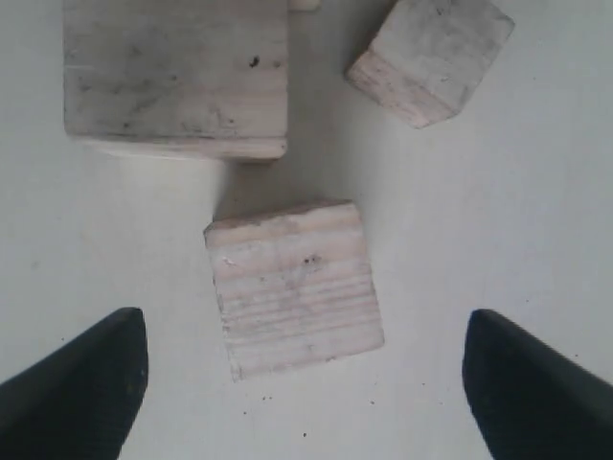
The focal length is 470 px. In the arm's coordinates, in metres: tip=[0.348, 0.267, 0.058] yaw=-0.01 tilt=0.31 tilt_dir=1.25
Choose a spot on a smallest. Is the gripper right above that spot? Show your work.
Smallest: at (430, 53)
Where the gripper would land: (291, 303)
Error right in the image ≈ 0.048 m
Error up in the image ≈ 0.084 m
Image right, in the arm's axes = (cos(yaw), sin(yaw)) = (cos(-0.01), sin(-0.01)) = (1.000, -0.010)
Image up, in the arm's axes = (-sin(yaw), cos(yaw)) = (0.010, 1.000)
Move = error right × image right + error up × image up = 0.048 × (1.000, -0.010) + 0.084 × (0.010, 1.000) = (0.049, 0.084) m
Target = tip + move = (0.348, 0.267) + (0.049, 0.084) = (0.397, 0.351) m
Distance to move = √(0.049² + 0.084²) = 0.097 m
Lined up (within 0.02 m)? 0.097 ≥ 0.02, so no
